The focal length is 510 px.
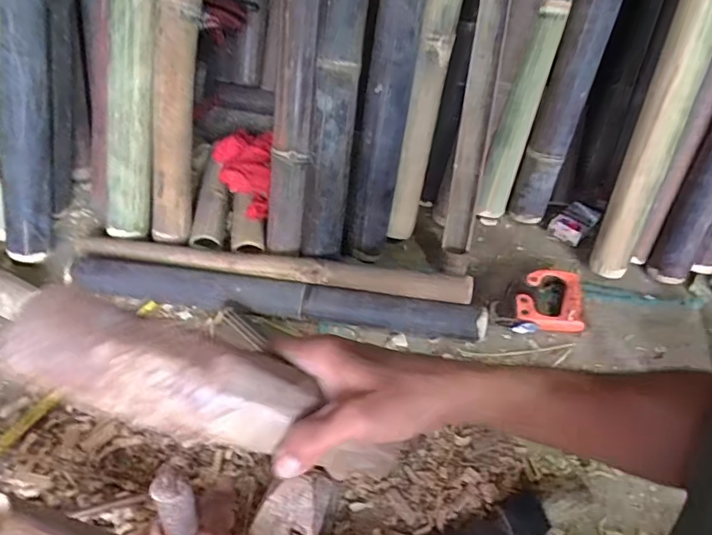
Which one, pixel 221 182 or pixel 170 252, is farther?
pixel 221 182

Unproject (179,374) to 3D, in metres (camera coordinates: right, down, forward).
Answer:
(-0.108, 0.065, 0.313)

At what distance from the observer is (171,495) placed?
1.145ft

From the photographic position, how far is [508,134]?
0.89m

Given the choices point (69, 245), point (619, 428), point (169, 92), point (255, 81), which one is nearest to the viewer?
point (619, 428)

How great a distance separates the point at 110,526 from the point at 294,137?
22.04 inches

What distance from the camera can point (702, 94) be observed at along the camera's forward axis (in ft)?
2.41

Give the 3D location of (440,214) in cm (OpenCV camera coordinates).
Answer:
(15.7, -9.8, 94.9)

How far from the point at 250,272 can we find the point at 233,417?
0.50 meters

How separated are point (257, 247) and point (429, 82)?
0.38m

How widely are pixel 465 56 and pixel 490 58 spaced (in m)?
0.05

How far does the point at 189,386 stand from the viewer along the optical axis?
1.026 feet

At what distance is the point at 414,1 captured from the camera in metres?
0.71

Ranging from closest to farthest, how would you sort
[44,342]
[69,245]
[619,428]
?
1. [44,342]
2. [619,428]
3. [69,245]

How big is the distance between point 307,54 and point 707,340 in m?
0.74

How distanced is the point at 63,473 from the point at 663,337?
0.87m

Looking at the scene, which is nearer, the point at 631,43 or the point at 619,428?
the point at 619,428

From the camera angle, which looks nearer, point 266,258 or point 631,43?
point 266,258

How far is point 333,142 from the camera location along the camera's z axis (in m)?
0.77

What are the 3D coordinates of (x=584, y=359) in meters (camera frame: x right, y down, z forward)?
(0.340, 0.137, 0.761)

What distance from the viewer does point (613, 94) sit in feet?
3.21

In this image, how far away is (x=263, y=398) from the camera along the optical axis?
32.4 centimetres

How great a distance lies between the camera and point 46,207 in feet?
2.73
